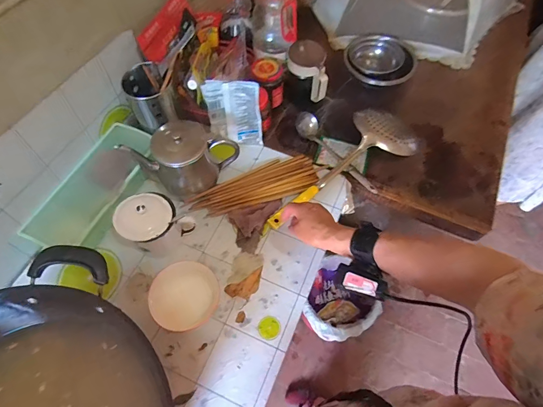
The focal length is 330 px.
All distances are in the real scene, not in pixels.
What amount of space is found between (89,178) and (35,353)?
0.319 metres

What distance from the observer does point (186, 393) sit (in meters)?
0.529

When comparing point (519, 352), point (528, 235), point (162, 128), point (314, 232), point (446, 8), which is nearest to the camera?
point (519, 352)

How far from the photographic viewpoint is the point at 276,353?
1.855ft

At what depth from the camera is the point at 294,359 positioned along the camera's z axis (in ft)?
3.973

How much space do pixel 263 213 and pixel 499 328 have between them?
0.455 meters

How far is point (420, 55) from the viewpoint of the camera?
102.0 centimetres

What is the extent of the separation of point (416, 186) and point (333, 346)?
2.396 ft

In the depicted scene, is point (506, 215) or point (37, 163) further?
point (506, 215)

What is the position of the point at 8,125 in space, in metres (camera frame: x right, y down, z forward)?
(-0.399, -0.119, 0.506)

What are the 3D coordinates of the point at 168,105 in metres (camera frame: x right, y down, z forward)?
(-0.211, -0.200, 0.680)

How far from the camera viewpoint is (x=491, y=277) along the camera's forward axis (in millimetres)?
314

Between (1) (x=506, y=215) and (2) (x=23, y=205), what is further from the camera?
(1) (x=506, y=215)

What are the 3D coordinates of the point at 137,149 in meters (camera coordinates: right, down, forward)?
(-0.265, -0.106, 0.662)

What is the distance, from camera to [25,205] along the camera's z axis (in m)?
0.580

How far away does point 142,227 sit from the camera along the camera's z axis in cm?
58.5

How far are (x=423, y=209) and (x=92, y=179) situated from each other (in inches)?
27.24

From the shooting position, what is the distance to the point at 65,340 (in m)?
0.432

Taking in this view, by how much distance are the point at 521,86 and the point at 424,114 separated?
42.9 centimetres

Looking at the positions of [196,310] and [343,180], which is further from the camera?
[343,180]

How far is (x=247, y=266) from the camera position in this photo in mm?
641

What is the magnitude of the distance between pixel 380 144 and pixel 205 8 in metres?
0.517

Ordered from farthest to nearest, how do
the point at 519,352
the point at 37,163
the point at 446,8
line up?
the point at 446,8, the point at 37,163, the point at 519,352
